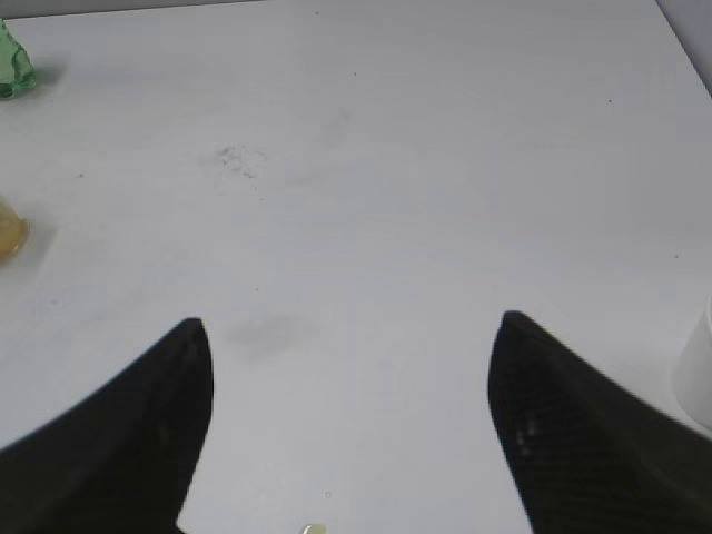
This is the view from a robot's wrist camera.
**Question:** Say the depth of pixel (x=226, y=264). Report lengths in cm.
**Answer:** It's roughly 40.9 cm from the lens.

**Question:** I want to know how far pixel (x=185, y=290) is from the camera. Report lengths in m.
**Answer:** I'd say 0.397 m.

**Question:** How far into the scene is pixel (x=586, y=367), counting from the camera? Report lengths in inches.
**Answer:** Around 3.8 in.

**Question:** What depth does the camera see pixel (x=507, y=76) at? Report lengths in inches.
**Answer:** Around 20.4 in.

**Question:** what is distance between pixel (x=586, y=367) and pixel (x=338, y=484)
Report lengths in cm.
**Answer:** About 24.3 cm apart.

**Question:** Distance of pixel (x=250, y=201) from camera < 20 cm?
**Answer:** No.

